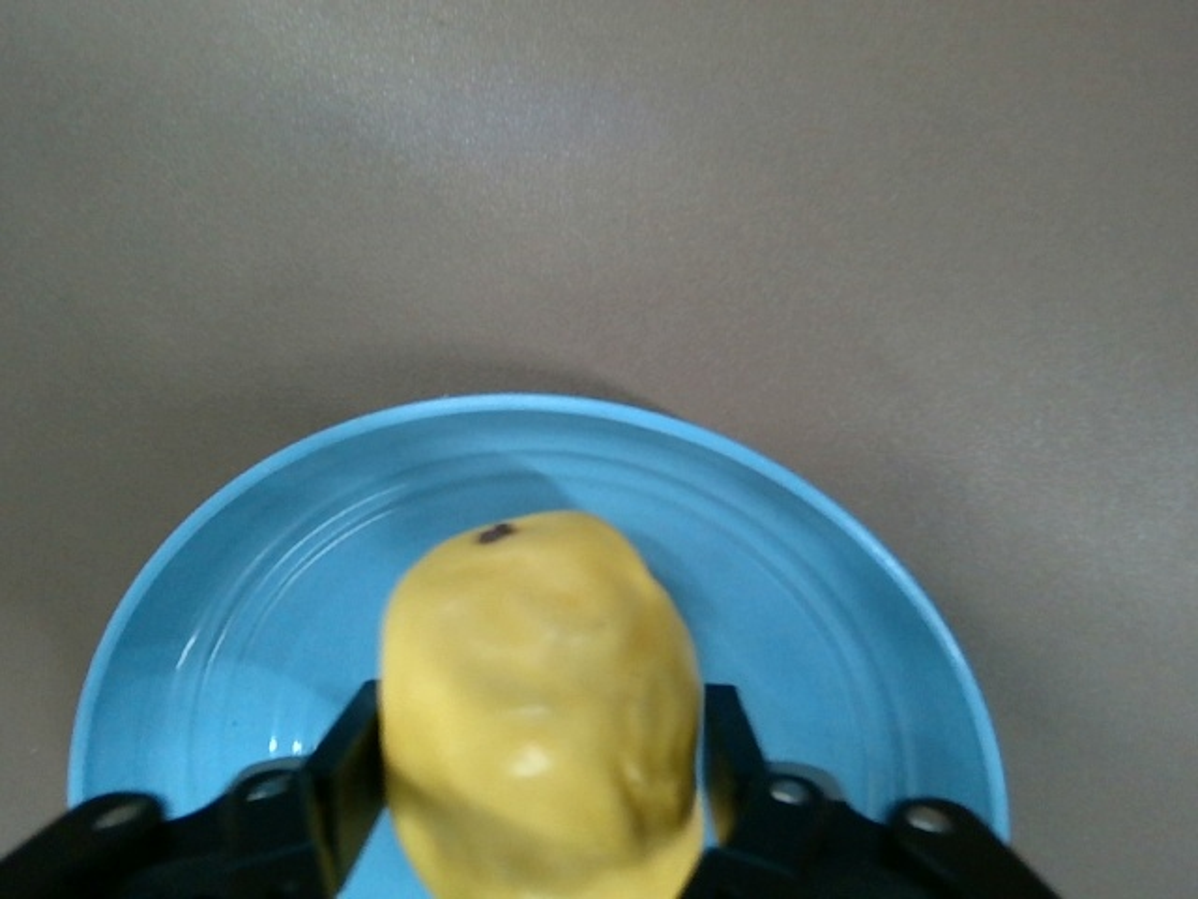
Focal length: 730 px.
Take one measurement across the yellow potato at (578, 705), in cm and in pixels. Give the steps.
True size ≈ 6.1 cm
Edge pixels: (379, 705), (702, 705)
Size in pixels = 702 − 379 = 323 px
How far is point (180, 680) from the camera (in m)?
0.163
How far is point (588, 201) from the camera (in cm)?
15.7
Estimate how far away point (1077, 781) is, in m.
0.175
